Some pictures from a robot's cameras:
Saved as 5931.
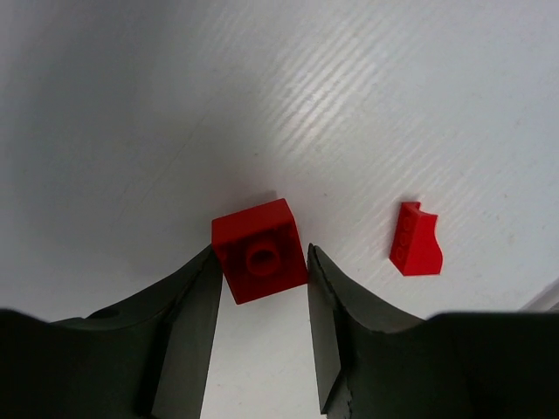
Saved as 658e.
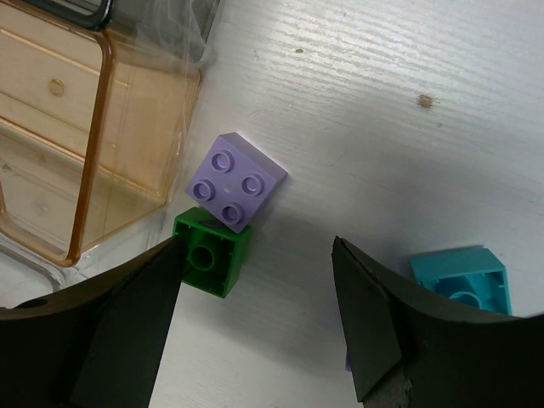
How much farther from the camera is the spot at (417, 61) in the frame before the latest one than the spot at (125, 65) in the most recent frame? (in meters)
0.038
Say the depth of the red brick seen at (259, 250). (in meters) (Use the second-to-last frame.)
0.128
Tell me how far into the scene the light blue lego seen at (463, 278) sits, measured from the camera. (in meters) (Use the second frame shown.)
0.128
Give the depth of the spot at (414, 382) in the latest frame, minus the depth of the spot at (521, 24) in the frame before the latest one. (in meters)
-0.067
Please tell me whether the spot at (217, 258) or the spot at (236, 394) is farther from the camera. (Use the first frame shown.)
spot at (236, 394)
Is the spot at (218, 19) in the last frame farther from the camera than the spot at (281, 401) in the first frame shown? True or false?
False.
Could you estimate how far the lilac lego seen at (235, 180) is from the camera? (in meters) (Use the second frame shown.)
0.142
